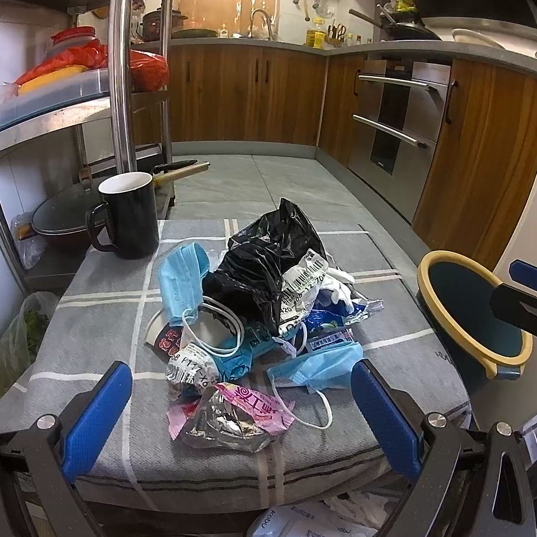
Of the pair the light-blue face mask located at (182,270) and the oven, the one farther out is the oven.
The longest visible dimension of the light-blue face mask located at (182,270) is 8.0 centimeters.
